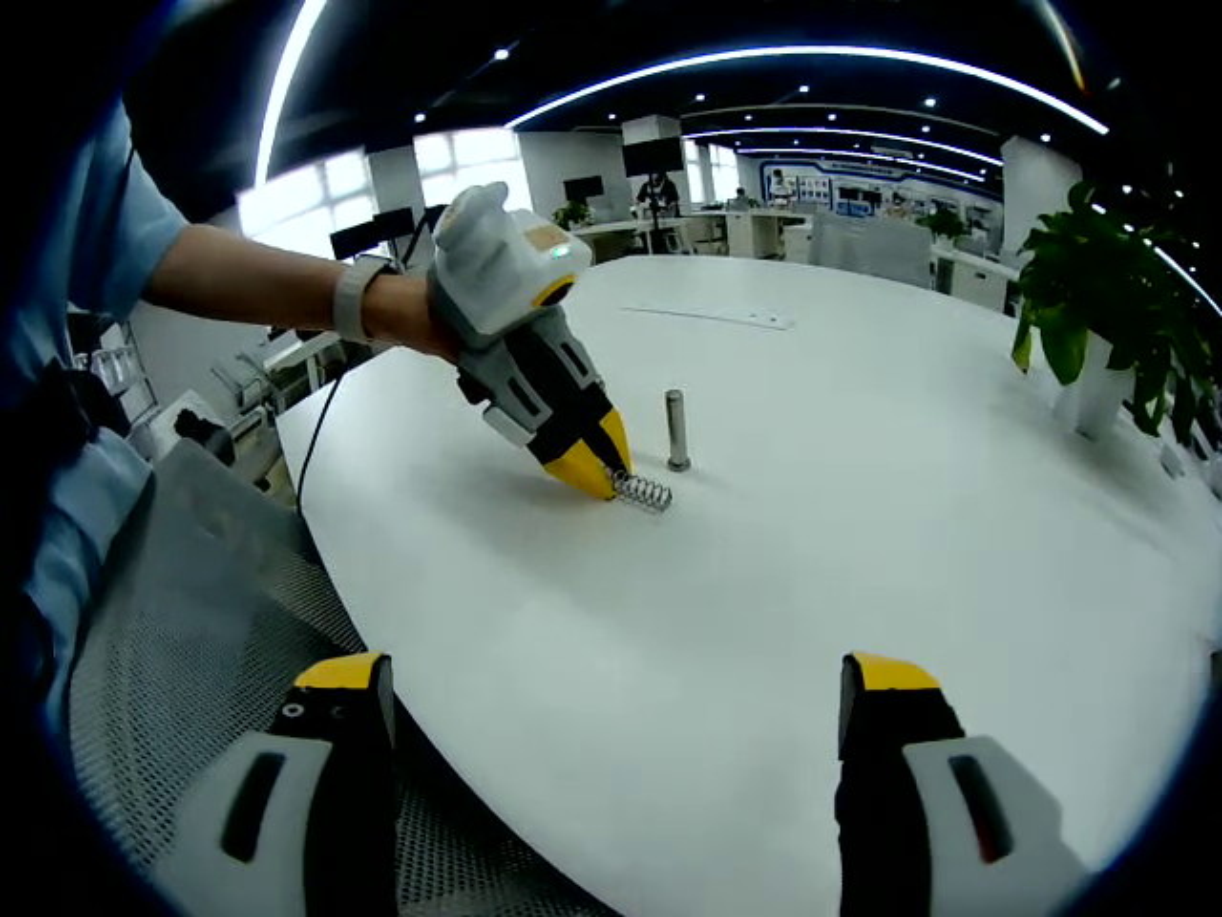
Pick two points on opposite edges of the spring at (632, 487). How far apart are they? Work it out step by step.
True size ≈ 4.1 cm
Edges: (613, 480), (668, 502)
Size in pixels = √((668 − 613)² + (502 − 480)²) = 59 px
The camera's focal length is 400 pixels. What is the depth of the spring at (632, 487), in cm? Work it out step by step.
Distance = focal length × true size ÷ size in pixels = 400 × 4.1 ÷ 59 = 27.8 cm
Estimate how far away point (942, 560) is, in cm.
18.4
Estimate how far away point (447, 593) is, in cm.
22.5
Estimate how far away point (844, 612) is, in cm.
17.7
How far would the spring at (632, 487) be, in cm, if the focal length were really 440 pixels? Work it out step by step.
Distance = focal length × true size ÷ size in pixels = 440 × 4.1 ÷ 59 = 30.6 cm
